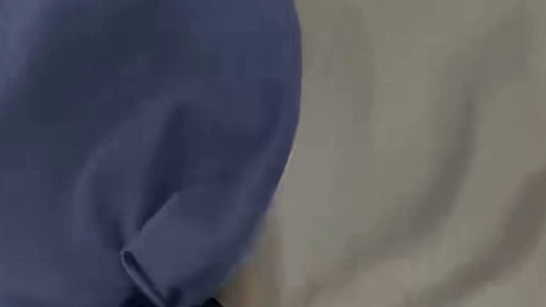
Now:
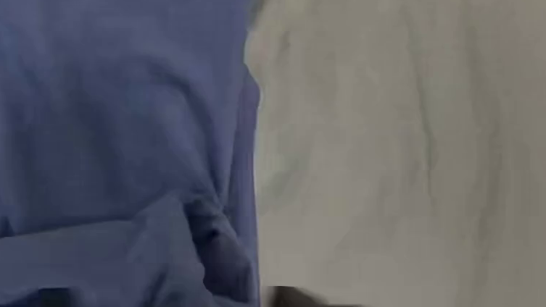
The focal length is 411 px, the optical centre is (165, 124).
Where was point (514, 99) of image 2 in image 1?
out of view
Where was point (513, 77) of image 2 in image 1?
out of view
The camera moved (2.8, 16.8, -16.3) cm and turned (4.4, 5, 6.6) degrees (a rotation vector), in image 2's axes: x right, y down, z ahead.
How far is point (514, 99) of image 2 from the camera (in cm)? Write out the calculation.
In image 1: out of view, so can't triangulate
Depth: about 21.2 cm
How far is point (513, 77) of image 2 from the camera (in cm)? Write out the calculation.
In image 1: out of view, so can't triangulate
Depth: about 21.9 cm
